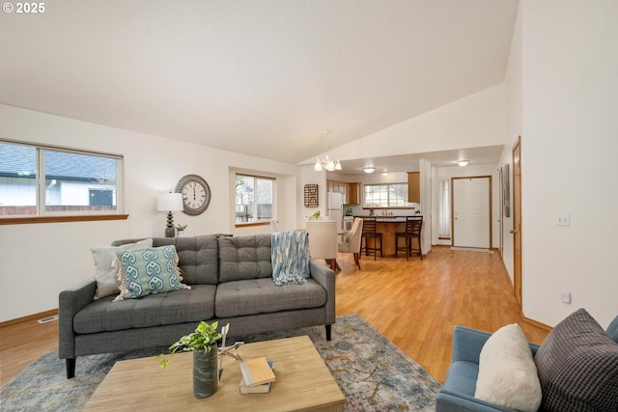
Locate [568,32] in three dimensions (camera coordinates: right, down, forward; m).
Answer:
(2.41, -1.62, 2.66)

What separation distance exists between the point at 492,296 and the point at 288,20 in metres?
4.14

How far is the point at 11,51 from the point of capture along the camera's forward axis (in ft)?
7.82

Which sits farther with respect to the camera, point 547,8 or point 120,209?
point 120,209

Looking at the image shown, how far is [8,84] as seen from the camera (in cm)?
273

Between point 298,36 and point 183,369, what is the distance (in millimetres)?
2975

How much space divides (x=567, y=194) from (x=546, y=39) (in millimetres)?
1542

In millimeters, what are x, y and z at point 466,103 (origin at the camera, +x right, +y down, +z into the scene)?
(2843, -1843, 5145)

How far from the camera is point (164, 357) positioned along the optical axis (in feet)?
5.31

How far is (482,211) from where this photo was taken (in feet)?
24.8

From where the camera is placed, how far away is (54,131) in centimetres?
333

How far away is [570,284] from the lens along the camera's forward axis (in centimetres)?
269

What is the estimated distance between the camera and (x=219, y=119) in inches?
169

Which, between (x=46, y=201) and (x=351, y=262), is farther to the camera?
(x=351, y=262)

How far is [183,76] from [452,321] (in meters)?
3.95

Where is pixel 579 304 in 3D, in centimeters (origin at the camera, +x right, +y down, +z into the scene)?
(247, 90, 261)

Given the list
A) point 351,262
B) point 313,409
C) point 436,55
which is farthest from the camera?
point 351,262

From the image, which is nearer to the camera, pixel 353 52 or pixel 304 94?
pixel 353 52

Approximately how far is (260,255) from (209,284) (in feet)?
1.89

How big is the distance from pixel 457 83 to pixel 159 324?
509 centimetres

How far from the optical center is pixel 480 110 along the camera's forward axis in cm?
503

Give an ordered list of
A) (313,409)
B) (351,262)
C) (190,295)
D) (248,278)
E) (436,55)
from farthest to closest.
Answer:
(351,262), (436,55), (248,278), (190,295), (313,409)

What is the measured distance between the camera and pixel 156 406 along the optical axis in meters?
1.27
